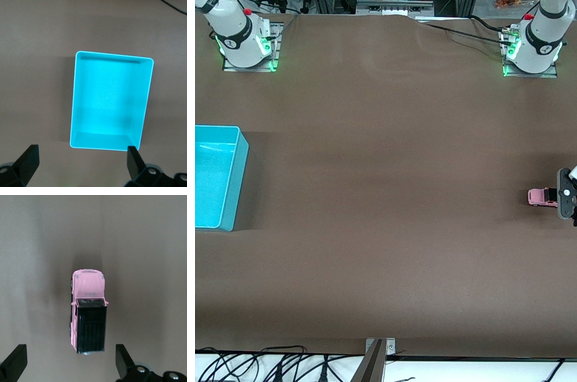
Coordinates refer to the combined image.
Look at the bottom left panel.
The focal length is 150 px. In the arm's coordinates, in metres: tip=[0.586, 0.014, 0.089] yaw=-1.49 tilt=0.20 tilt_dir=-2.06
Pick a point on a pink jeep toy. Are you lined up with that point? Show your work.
Pink jeep toy: pixel (87, 314)
Going straight down, the gripper lands at: (65, 316)
Error right in the image ≈ 0.029 m
Error up in the image ≈ 0.019 m
Image right, in the arm's axes = (cos(yaw), sin(yaw)) = (cos(-1.49), sin(-1.49)) = (0.081, -0.997)
Image up, in the arm's axes = (-sin(yaw), cos(yaw)) = (0.997, 0.081)
Move = error right × image right + error up × image up = 0.029 × (0.081, -0.997) + 0.019 × (0.997, 0.081) = (0.021, -0.027) m
Target = tip + move = (0.586, 0.014) + (0.021, -0.027) = (0.607, -0.013) m
Length of the move = √(0.021² + (-0.027)²) = 0.034 m
Lined up (within 0.02 m)? 0.034 ≥ 0.02, so no
